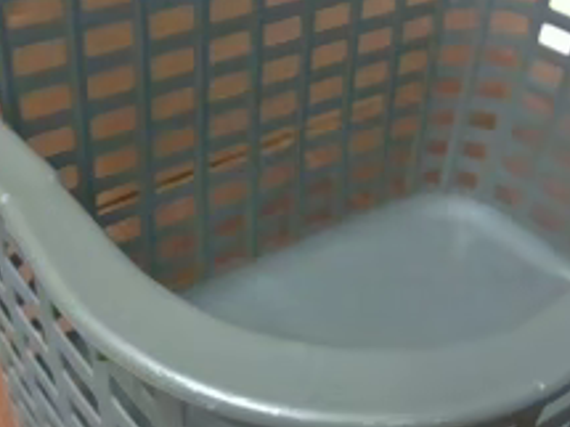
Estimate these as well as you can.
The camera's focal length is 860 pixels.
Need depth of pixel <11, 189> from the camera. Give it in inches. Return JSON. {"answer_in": 7.5}
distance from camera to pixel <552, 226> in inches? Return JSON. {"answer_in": 22.9}
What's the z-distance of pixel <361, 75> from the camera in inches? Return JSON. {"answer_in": 20.7}
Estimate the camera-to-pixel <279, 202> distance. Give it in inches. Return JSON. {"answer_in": 21.0}
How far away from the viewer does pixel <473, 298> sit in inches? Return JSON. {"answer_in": 21.7}
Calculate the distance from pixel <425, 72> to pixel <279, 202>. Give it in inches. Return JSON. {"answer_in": 5.0}
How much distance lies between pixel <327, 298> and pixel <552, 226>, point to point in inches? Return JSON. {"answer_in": 6.3}
